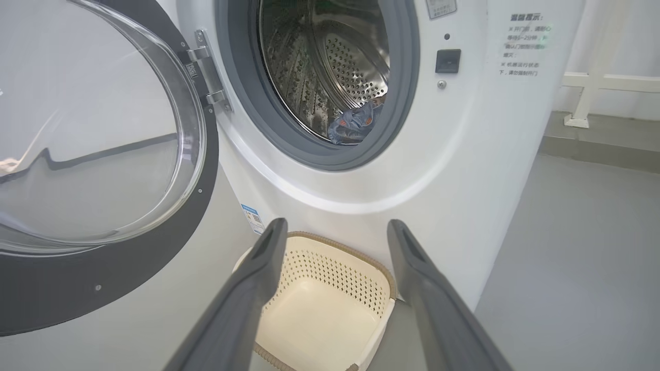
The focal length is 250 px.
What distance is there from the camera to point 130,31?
34.2cm

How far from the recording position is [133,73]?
14.35 inches

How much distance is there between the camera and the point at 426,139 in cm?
29.6

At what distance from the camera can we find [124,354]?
1.615 feet

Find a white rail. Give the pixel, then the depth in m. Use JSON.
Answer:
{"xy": [593, 82], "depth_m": 0.705}

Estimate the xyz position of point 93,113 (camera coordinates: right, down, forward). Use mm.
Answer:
(-333, -104, 346)

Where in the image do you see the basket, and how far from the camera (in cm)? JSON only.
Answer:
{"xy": [319, 309], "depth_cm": 51.6}

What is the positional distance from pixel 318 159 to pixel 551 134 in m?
0.820

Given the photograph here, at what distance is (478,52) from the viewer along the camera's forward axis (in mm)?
217

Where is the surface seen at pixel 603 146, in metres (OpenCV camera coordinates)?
(0.855, -0.123, 0.731)

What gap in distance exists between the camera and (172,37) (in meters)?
0.377

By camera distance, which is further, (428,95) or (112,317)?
(112,317)

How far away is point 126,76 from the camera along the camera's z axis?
358mm

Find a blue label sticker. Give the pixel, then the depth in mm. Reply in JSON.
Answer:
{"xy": [251, 216], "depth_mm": 666}

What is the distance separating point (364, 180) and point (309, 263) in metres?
0.260

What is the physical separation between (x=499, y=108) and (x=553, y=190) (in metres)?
0.684

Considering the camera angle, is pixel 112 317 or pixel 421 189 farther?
pixel 112 317

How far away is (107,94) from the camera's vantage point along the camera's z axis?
13.81 inches

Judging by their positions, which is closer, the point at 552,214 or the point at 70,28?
the point at 70,28
